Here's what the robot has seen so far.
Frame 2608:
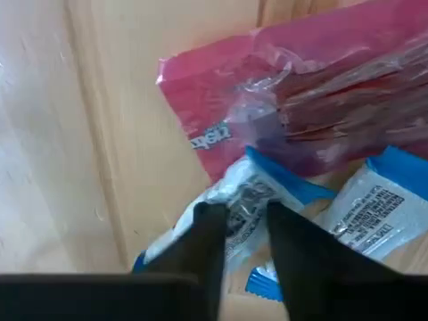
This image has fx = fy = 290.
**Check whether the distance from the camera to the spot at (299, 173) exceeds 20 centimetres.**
no

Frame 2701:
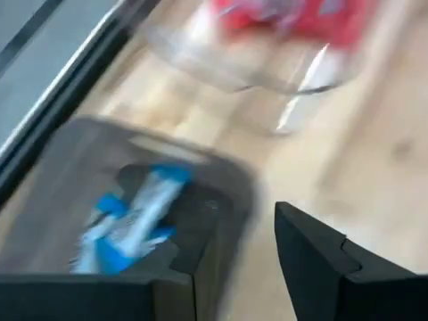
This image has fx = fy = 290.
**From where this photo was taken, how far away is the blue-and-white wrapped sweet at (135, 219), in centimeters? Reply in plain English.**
From the lens, the blue-and-white wrapped sweet at (135, 219) is about 22.7 centimetres away.

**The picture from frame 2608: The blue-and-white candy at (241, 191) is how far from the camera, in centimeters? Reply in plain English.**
From the look of it, the blue-and-white candy at (241, 191) is 9.4 centimetres from the camera.

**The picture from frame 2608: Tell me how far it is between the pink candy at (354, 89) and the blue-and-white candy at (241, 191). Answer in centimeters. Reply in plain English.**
Measured in 3D, the distance from the pink candy at (354, 89) to the blue-and-white candy at (241, 191) is 4.5 centimetres.

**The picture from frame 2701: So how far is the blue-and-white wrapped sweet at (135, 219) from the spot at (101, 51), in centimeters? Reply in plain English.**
The spot at (101, 51) lies at a distance from the blue-and-white wrapped sweet at (135, 219) of about 16.5 centimetres.

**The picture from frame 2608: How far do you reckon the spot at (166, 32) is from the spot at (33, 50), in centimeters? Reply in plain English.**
The actual distance between the spot at (166, 32) and the spot at (33, 50) is close to 4.4 centimetres.

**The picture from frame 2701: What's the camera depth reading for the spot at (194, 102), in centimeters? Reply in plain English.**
From the lens, the spot at (194, 102) is about 27.1 centimetres away.

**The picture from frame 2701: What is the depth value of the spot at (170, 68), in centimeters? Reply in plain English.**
The photo places the spot at (170, 68) at a depth of 28.2 centimetres.

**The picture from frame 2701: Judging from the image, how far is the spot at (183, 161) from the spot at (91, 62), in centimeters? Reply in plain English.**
Taking depth into account, the spot at (183, 161) and the spot at (91, 62) are 13.0 centimetres apart.

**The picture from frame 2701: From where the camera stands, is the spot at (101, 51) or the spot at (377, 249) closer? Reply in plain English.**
In the depth comparison of the spot at (101, 51) and the spot at (377, 249), the closer one is the spot at (377, 249).

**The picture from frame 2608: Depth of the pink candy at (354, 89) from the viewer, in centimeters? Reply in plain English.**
The depth of the pink candy at (354, 89) is 7.9 centimetres.

